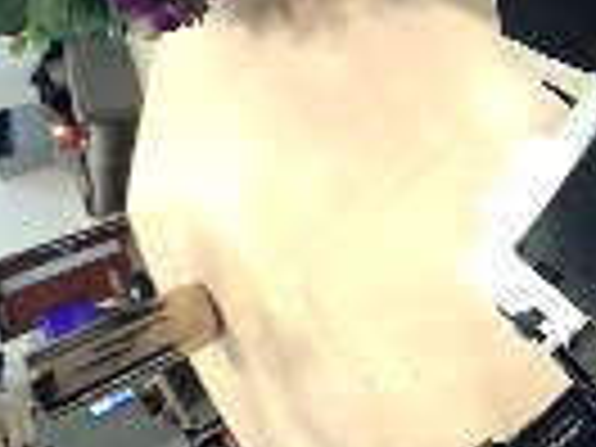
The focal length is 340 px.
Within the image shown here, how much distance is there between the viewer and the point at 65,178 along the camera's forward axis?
11.933ft

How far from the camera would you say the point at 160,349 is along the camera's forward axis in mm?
446

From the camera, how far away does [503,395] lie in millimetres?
168

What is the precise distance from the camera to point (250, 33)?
270 millimetres

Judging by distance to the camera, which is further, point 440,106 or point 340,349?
point 340,349

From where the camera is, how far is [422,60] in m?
0.161

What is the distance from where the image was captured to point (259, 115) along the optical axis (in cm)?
28.6

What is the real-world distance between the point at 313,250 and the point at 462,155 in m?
0.148

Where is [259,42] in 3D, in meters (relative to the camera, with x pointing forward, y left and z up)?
(0.262, 0.035, 0.145)

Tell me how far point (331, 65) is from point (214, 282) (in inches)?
13.84

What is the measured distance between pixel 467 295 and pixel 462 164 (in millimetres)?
74

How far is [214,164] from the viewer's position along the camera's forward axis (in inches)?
14.85

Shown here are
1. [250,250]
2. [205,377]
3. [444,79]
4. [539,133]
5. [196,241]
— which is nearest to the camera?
[539,133]

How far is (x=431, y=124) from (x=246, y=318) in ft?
1.119

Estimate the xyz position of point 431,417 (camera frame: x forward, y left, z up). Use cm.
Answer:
(22.1, -9.5, -14.8)

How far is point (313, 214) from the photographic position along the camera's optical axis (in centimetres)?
26.3

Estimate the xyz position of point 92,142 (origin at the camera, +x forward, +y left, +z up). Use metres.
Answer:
(2.599, 1.676, 0.652)

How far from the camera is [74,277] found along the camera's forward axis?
11.335 feet

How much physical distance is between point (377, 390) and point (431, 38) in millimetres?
261

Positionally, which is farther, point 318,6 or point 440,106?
point 318,6

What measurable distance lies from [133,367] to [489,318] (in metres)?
0.441

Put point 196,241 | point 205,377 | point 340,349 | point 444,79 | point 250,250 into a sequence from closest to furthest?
point 444,79
point 340,349
point 250,250
point 196,241
point 205,377

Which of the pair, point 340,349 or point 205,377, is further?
point 205,377
